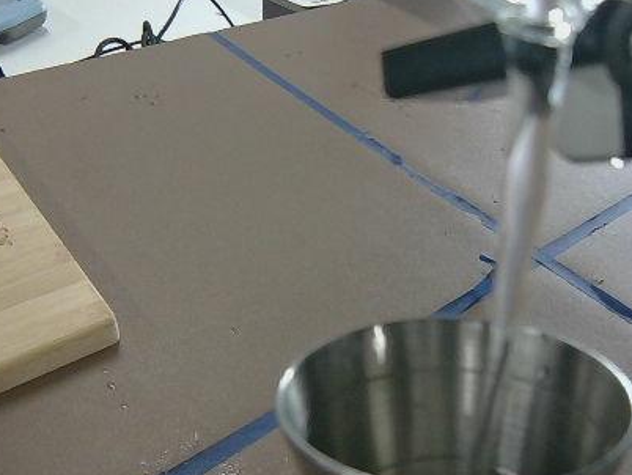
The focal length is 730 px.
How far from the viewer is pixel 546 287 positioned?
1.399 feet

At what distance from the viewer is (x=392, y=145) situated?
1.800ft

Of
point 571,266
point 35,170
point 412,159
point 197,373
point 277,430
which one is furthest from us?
point 412,159

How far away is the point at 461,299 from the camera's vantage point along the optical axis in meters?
0.416

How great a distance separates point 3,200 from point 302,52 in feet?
1.043

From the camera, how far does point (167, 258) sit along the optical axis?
0.435 meters

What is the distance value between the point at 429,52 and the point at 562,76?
0.021 metres

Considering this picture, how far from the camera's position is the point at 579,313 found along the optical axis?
1.346 feet

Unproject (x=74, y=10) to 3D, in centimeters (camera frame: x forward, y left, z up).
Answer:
(97.2, 31.2, 29.6)

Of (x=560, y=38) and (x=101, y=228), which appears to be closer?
(x=560, y=38)

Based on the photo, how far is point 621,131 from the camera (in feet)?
0.304

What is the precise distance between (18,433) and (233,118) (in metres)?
0.299

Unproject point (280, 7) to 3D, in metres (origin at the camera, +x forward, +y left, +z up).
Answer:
(0.857, 0.041, 0.270)

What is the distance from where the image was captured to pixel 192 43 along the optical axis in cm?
67.3

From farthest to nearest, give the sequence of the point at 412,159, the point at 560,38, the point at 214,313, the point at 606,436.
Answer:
1. the point at 412,159
2. the point at 214,313
3. the point at 606,436
4. the point at 560,38

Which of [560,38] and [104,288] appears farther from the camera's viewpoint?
[104,288]

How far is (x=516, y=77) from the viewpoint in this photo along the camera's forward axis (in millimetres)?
104

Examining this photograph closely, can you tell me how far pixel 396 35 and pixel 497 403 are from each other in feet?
1.925

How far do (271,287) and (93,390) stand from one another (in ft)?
0.358

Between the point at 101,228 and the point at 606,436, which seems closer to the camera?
the point at 606,436

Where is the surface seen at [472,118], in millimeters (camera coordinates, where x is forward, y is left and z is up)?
(588, -128, 97)

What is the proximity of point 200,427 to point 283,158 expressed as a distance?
0.235 m

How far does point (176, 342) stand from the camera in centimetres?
38.4
